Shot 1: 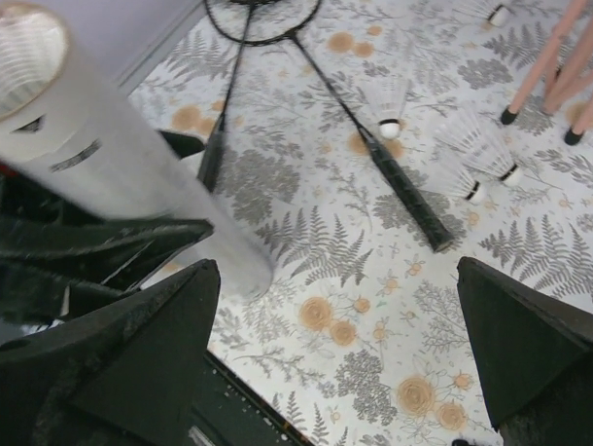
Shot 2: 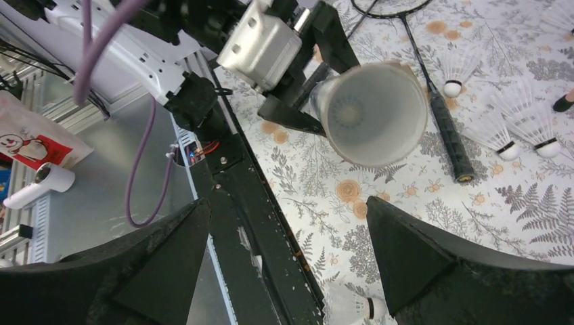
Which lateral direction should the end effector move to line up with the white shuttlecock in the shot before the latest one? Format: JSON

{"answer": "right"}

